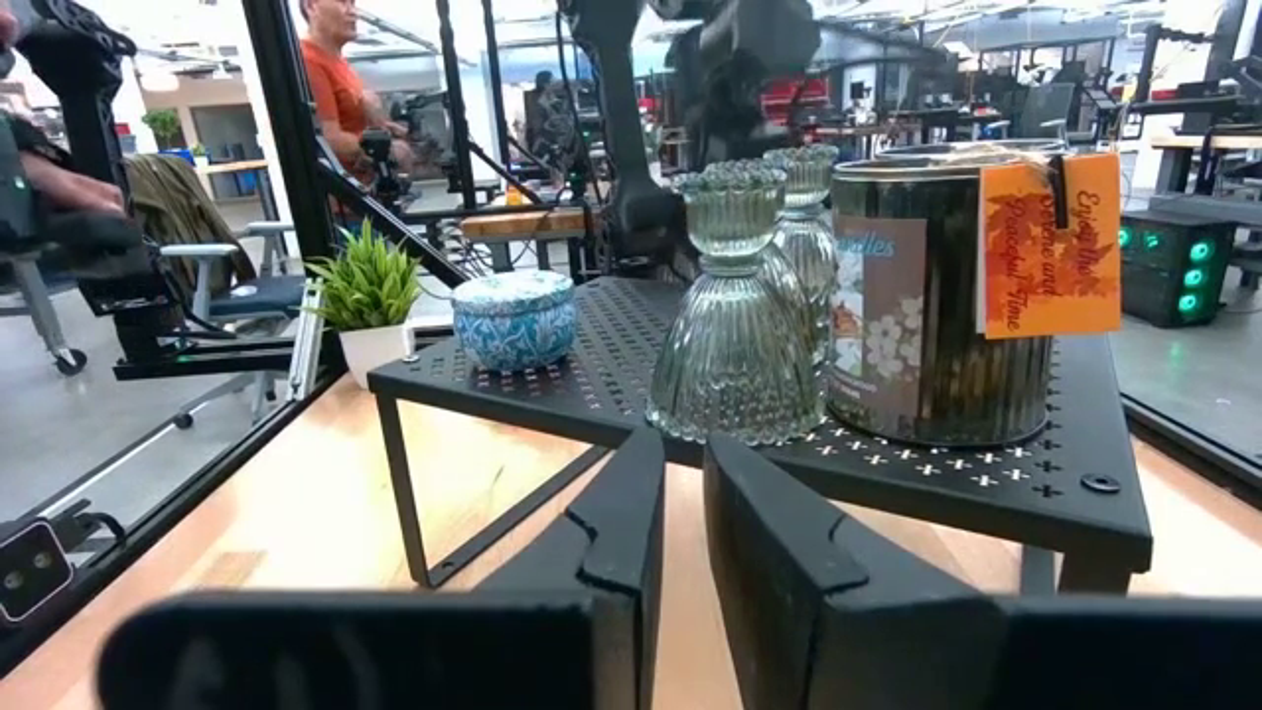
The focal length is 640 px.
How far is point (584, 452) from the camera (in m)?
0.516
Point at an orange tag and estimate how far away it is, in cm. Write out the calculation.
Position in the image: (1038, 249)
Edges: (1049, 182), (1049, 334)
Size in the image = 334 - 182 = 152 px
Real size ~ 4.3 cm
Distance from the camera = focal length * real size / size in the image = 640 * 4.3 / 152 = 18.1 cm
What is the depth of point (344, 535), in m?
0.429
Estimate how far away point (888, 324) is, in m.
0.207
